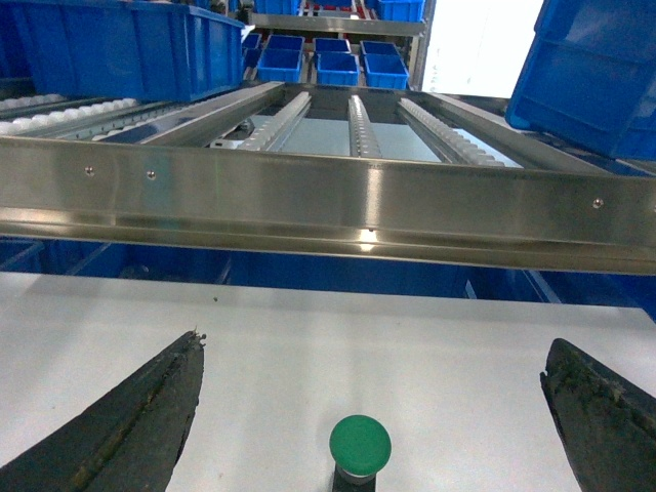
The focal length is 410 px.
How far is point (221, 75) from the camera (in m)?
0.997
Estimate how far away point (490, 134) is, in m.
0.718
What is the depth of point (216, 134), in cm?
62.7
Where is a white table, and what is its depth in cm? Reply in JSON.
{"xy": [309, 338], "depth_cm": 41.9}
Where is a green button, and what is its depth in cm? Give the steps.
Location: (359, 444)
Edges: (337, 423), (382, 467)
Apparent span = sqrt((382 - 337)**2 + (467 - 423)**2) = 63 px
Actual span ~ 3.6 cm
Distance = focal length * actual span / apparent span = 410 * 3.6 / 63 = 23.4 cm
